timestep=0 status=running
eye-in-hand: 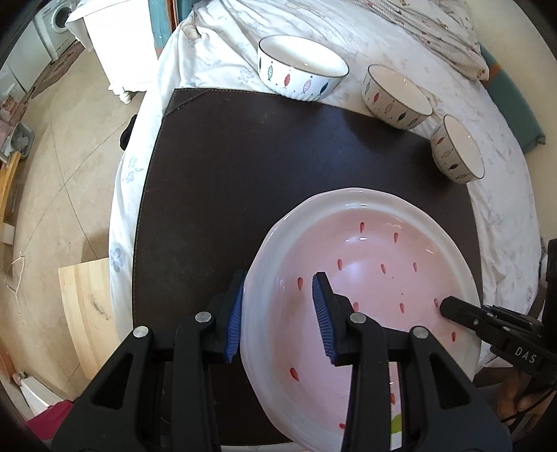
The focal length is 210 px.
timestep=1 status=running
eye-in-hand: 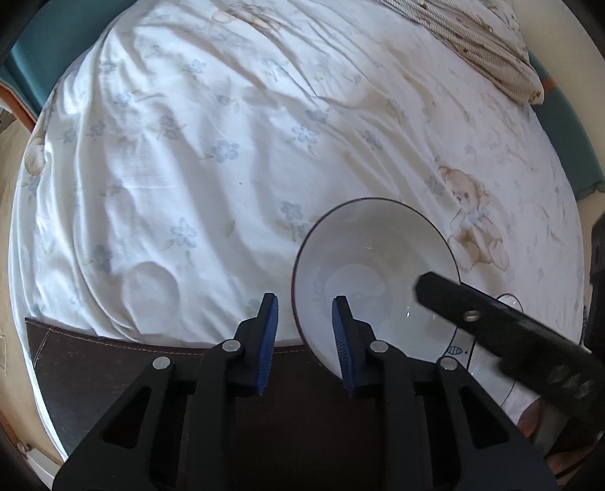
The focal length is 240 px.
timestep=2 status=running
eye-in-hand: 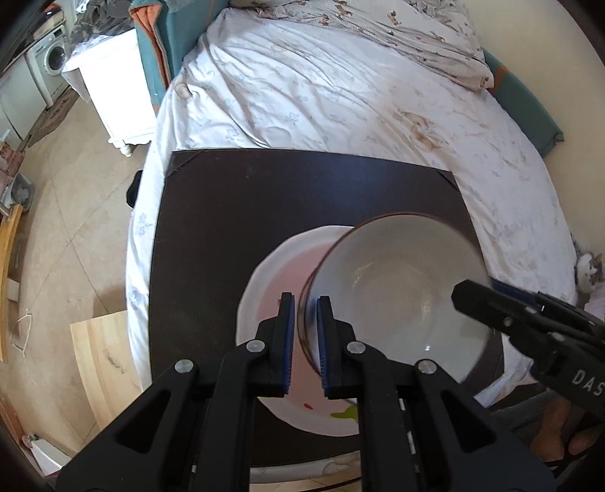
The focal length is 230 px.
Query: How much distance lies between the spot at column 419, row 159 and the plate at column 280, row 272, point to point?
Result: 0.339 metres
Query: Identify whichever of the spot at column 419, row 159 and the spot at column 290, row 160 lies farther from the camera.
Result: The spot at column 419, row 159
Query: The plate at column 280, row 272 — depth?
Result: 0.205 metres
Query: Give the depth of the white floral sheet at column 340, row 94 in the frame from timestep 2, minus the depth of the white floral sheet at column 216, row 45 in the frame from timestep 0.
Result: 0.173 metres
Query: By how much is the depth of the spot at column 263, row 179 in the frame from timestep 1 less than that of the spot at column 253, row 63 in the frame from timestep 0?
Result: 0.063 metres
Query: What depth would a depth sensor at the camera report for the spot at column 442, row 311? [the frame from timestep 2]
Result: 0.131 metres
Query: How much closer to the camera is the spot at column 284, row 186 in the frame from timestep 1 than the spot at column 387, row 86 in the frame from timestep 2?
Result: 0.283 metres
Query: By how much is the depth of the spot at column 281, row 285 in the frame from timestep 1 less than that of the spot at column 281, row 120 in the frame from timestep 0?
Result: 0.062 metres
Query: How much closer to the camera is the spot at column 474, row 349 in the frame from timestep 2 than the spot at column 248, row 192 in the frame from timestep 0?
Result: 0.079 metres
